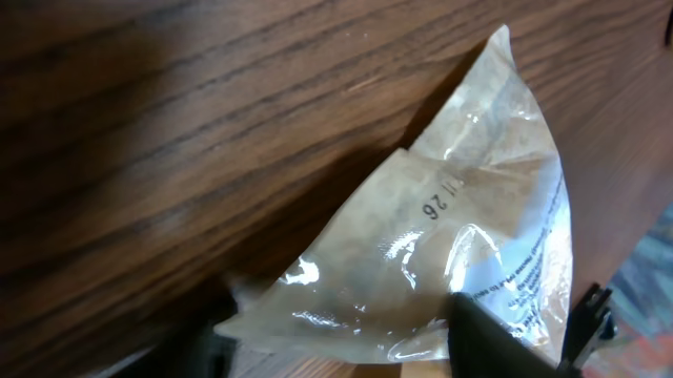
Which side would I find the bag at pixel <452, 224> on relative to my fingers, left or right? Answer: Right.
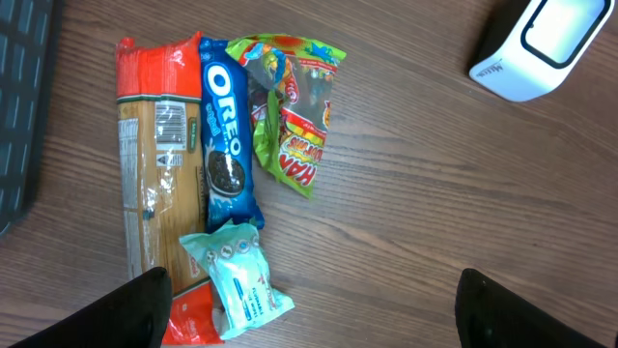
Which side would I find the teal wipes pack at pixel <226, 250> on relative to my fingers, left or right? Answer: Left.
